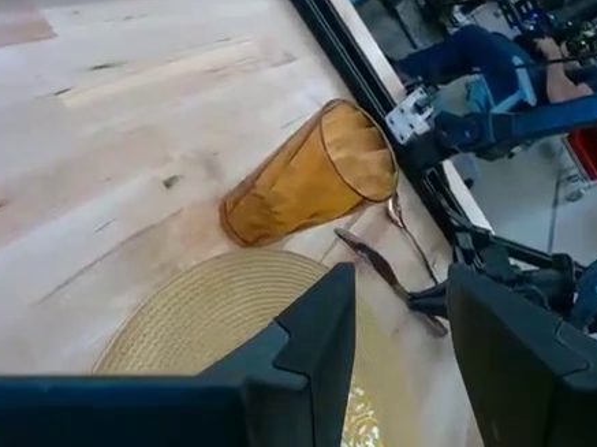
Operator: Please state the horizontal and vertical adjustment that aligns the gripper's axis with the round woven placemat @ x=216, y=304.
Robot: 0.134 m to the left and 0.156 m down
Operator: How far must the end effector move forward until its tips are level with the round woven placemat?
Robot: 0.234 m
